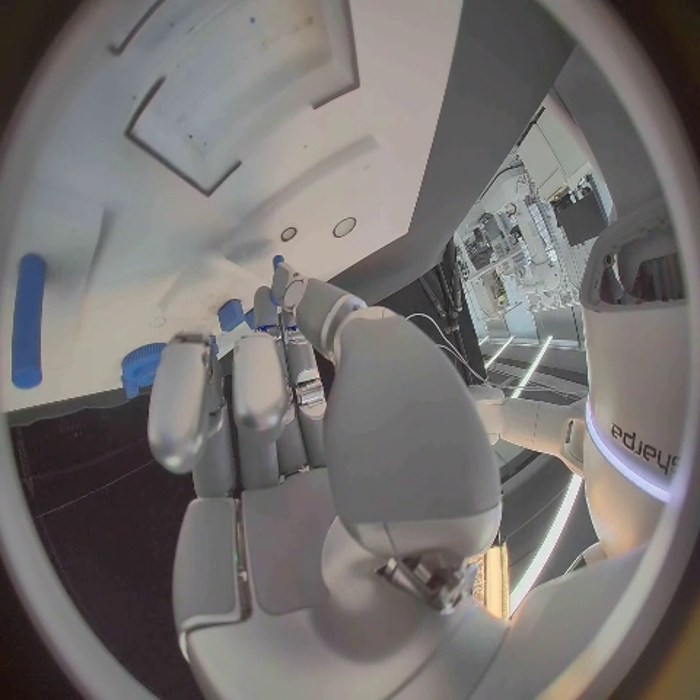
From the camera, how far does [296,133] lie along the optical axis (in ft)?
0.219

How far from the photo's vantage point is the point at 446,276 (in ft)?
2.105

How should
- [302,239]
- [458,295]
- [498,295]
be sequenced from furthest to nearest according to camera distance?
[498,295] > [458,295] > [302,239]

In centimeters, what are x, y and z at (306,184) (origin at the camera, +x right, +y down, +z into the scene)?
(-2.0, -7.6, 9.7)

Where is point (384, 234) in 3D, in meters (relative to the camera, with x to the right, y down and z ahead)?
(0.048, -0.107, 0.211)

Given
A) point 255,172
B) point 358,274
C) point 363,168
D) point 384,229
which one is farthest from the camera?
point 358,274

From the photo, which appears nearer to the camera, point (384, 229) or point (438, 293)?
point (384, 229)

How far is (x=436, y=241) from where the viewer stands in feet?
1.138

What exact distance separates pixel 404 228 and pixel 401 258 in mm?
123

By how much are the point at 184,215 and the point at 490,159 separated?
283mm

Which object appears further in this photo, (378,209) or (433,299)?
(433,299)

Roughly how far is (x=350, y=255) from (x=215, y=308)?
0.152 m

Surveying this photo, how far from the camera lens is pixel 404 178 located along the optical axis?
13.3cm

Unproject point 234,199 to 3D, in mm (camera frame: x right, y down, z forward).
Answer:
(-55, -61, 81)

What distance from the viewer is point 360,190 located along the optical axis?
12.5cm

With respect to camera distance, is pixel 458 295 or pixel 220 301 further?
pixel 458 295

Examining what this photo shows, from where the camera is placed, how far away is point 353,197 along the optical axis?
12.8 centimetres

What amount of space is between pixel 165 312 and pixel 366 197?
173mm

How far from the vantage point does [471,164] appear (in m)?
0.145

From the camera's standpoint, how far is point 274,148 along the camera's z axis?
0.223 feet

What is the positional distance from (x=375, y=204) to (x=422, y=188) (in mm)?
56

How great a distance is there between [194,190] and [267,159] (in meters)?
0.036

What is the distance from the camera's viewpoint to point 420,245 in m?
0.320
